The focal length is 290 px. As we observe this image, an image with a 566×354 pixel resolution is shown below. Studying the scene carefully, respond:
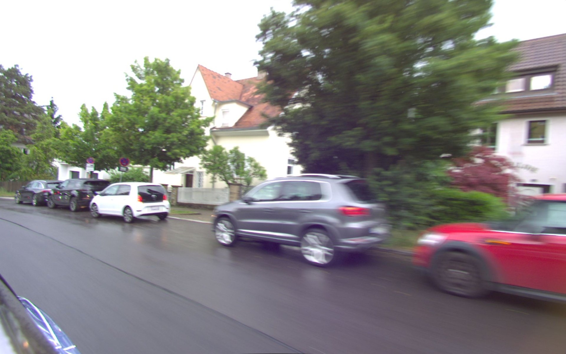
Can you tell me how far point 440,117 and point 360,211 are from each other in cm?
369

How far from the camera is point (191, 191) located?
19.2 m

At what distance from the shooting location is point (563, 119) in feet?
44.5

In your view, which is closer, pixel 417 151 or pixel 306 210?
pixel 306 210

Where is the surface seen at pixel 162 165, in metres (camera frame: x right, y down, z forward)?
(-5.66, -0.48, 14.30)

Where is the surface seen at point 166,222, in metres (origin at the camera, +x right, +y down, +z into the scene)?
(-4.43, 1.78, 11.62)

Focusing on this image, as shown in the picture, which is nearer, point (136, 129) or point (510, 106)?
point (510, 106)

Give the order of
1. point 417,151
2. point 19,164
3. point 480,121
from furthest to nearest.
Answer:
point 19,164 → point 417,151 → point 480,121

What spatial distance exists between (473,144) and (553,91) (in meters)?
11.7

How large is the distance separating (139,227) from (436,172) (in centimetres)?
1048

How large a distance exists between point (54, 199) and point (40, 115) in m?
30.2

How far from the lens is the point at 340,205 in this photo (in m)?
5.09

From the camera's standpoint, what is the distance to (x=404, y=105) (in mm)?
6345

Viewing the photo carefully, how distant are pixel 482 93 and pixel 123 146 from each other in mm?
15149

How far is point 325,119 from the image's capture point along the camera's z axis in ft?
26.0

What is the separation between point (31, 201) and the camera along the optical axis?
17.3 meters

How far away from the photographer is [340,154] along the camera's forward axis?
1193 centimetres

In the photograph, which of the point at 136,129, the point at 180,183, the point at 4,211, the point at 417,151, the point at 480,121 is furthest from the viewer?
the point at 180,183

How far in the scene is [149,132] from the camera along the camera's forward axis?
15.2 metres

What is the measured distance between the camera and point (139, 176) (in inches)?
1017

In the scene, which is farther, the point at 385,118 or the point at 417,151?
the point at 417,151

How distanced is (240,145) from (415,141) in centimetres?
1504

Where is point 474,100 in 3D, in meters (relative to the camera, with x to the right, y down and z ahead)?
(4.03, -1.50, 6.05)
